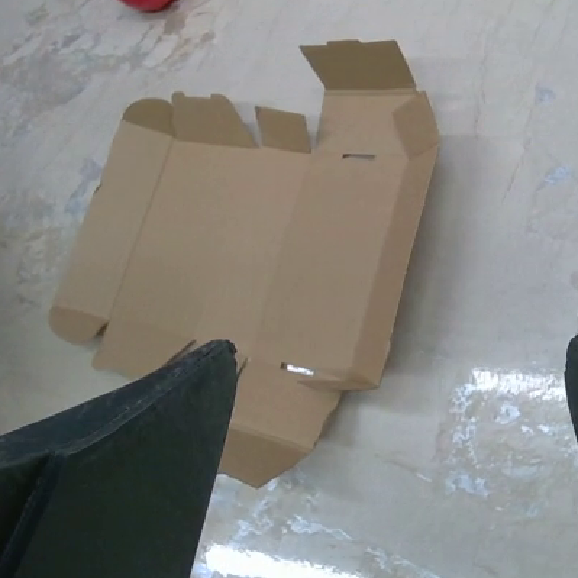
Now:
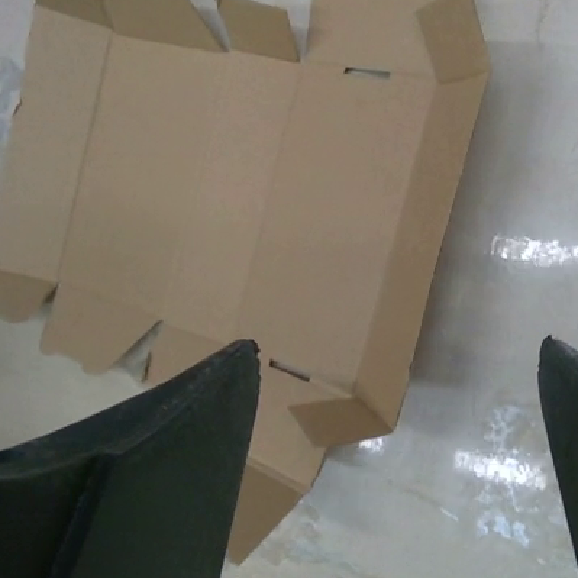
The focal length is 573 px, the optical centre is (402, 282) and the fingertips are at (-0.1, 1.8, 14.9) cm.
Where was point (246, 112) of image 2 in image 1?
[271, 187]
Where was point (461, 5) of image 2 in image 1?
[421, 104]
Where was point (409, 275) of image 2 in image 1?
[389, 283]
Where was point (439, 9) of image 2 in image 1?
[407, 109]
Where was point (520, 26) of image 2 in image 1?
[463, 125]
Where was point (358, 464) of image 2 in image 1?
[349, 443]
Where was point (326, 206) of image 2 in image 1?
[327, 247]
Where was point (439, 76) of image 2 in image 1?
[408, 154]
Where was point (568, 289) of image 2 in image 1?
[505, 294]
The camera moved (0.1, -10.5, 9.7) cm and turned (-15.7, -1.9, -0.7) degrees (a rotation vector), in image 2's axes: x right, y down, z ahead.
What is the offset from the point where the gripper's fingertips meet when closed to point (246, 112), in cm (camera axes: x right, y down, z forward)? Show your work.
Match in image 1: (271, 187)
Lens distortion: small
With the camera's turn undone = (271, 187) rotated by (15.7, 1.9, 0.7) degrees = (282, 13)
Disparity in y = 13 − 112 = -99 px
Pixels from centre = 13 − 282 = -269 px
Depth = (focal length × move down − pixels from centre × move ahead) ÷ disparity = (573 × (-10.5) − (-269) × 9.7) ÷ (-99) = (-6016.5 − (-2609.3)) ÷ (-99) = -3407.2 ÷ (-99) = 34.4 cm
Right of the camera = (x − centre x) × depth ÷ focal length = (246 − 402) × 34.4 ÷ 573 = -9.4 cm
Down from the camera = (y − centre y) × depth ÷ focal length = (112 − 282) × 34.4 ÷ 573 = -10.2 cm
Offset = (right, down, depth) − fingertips = (-9.4, -10.2, 34.4) − (-0.1, 1.8, 14.9) = (-9.3, -12.0, 19.5) cm
Between the fingers? no
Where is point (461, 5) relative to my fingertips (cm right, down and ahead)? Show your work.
Match in image 1: (421, 104)
Lens distortion: small
With the camera's turn undone = (421, 104) rotated by (15.7, 1.9, 0.7) degrees = (448, -90)
Disparity in y = -90 − 5 = -95 px
Pixels from centre = -90 − 282 = -372 px
Depth = (focal length × move down − pixels from centre × move ahead) ÷ disparity = (573 × (-10.5) − (-372) × 9.7) ÷ (-95) = (-6016.5 − (-3608.4)) ÷ (-95) = -2408.1 ÷ (-95) = 25.3 cm
Right of the camera = (x − centre x) × depth ÷ focal length = (461 − 402) × 25.3 ÷ 573 = 2.6 cm
Down from the camera = (y − centre y) × depth ÷ focal length = (5 − 282) × 25.3 ÷ 573 = -12.2 cm
Offset = (right, down, depth) − fingertips = (2.6, -12.2, 25.3) − (-0.1, 1.8, 14.9) = (2.7, -14.0, 10.4) cm
Between the fingers? no
